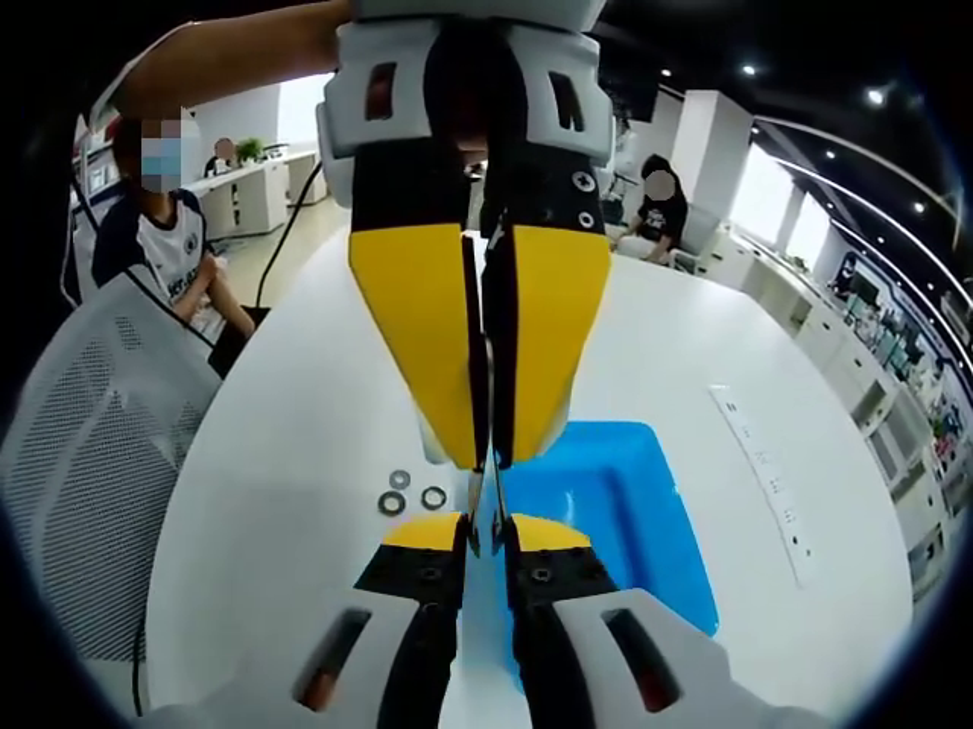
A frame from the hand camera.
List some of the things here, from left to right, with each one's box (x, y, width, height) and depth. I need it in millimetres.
1. white cabinet: [260, 161, 29, 70], 2234 mm
2. white cabinet: [284, 153, 44, 54], 2733 mm
3. metal washer: [377, 491, 29, 25], 205 mm
4. metal washer: [389, 469, 21, 22], 217 mm
5. blue plastic tray: [505, 422, 214, 214], 235 mm
6. gray mesh chair: [673, 205, 48, 70], 1692 mm
7. white cabinet: [696, 234, 58, 56], 2362 mm

